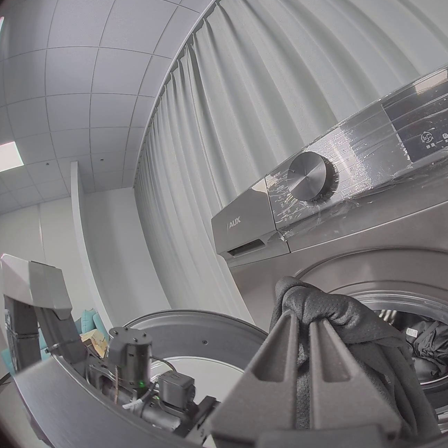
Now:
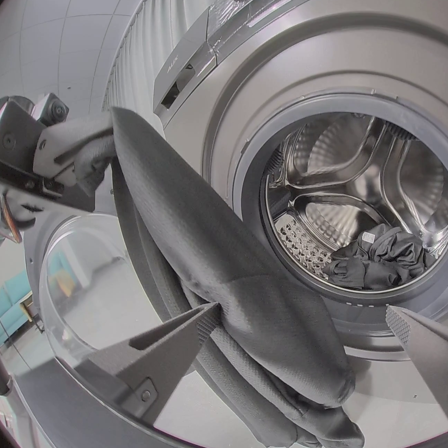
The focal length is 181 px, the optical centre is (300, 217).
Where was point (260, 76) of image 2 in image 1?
[331, 270]
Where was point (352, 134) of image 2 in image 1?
hidden
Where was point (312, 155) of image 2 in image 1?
hidden
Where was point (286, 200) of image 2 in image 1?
hidden
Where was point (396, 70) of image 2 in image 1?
[439, 285]
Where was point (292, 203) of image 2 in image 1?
hidden
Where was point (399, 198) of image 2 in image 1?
hidden
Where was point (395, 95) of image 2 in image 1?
[436, 303]
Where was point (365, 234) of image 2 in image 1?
[408, 329]
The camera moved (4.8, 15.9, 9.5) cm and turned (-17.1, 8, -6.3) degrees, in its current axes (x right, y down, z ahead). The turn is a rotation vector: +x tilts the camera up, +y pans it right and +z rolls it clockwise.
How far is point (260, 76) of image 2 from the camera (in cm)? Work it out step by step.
Same point in image 1: (331, 270)
Lens distortion: too large to triangulate
Estimated depth ~ 16.7 cm
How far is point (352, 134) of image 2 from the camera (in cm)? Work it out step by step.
Same point in image 1: hidden, so can't triangulate
Estimated depth ~ 41.7 cm
